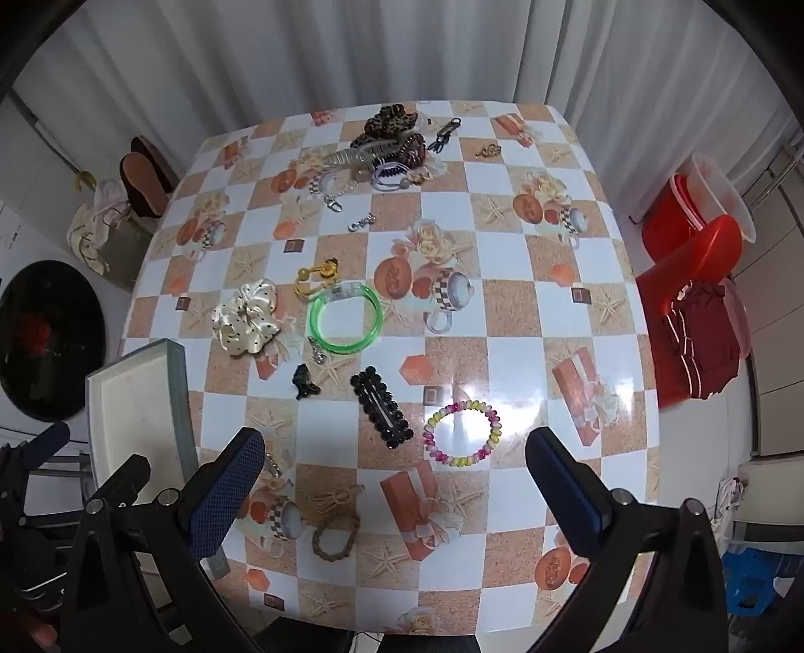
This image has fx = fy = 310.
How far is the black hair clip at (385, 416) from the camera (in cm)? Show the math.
Actual size ≈ 8.0 cm
Edge pixels: (359, 372), (402, 443)
Size in the image = √((402 − 359)² + (443 − 372)²) = 83 px
Depth = focal length × actual size ÷ size in the image = 310 × 8.0 ÷ 83 = 29.9 cm
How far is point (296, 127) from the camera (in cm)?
44.7
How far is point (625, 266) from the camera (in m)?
0.30
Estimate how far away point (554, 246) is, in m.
0.33
